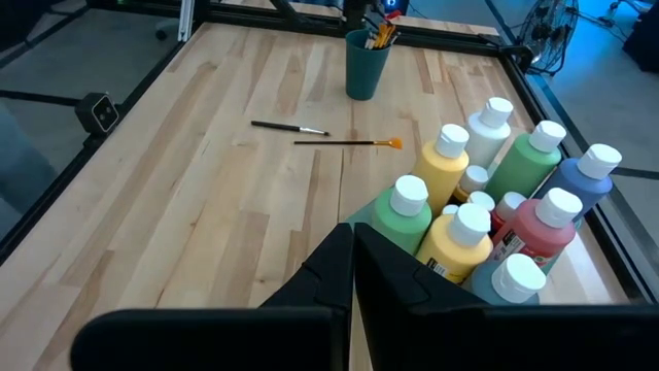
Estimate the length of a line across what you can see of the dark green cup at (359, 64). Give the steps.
Physical span ≈ 6.6 cm
Edge pixels: (346, 64), (384, 64)
Span in the image = 384 - 346 = 38 px
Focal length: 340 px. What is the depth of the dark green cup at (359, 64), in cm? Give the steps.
Distance from the camera = focal length * physical span / span in the image = 340 * 6.6 / 38 = 59.1 cm
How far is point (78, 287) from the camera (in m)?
0.35
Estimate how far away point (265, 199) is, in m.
0.46
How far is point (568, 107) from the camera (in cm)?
230.7
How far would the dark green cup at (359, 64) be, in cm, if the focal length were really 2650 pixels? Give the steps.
Distance from the camera = focal length * physical span / span in the image = 2650 * 6.6 / 38 = 460.3 cm
